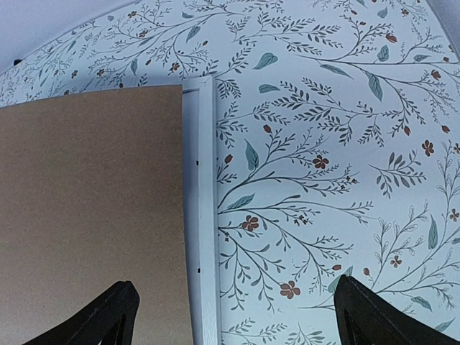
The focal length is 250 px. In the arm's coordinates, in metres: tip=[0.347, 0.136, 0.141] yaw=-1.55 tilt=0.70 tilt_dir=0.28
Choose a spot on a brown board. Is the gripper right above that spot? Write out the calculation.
Brown board: pixel (91, 168)
Spot straight below the gripper: (264, 258)
Gap right in the image ≈ -0.140 m
Gap up in the image ≈ 0.079 m
Image right, in the arm's axes = (cos(yaw), sin(yaw)) = (cos(-1.55), sin(-1.55)) = (0.021, -1.000)
Image up, in the arm's axes = (-sin(yaw), cos(yaw)) = (1.000, 0.021)
Move = gap right · image right + gap up · image up = -0.140 · (0.021, -1.000) + 0.079 · (1.000, 0.021) = (0.076, 0.142) m
Goal = tip + move = (0.347, 0.136) + (0.076, 0.142) = (0.423, 0.278) m
Distance to move = √(0.076² + 0.142²) = 0.161 m
Lined up (within 0.02 m)? 0.161 ≥ 0.02, so no
